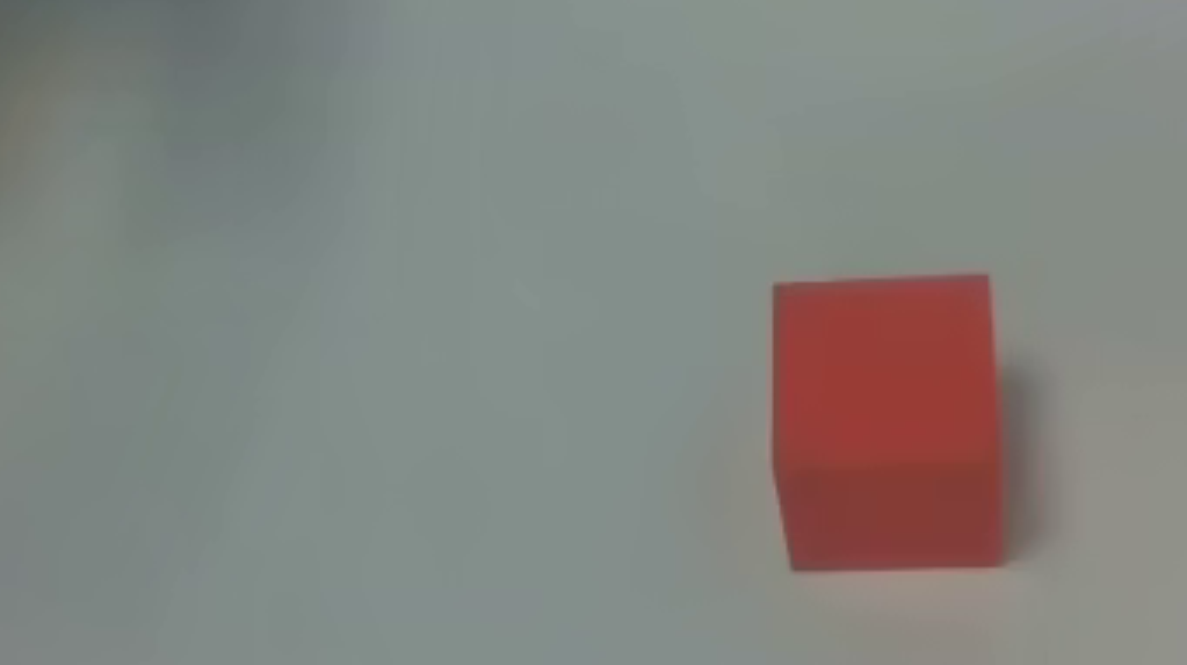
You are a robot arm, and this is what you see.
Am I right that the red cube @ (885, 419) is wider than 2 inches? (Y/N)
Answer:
N
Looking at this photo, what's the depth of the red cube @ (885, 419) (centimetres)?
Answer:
37.3
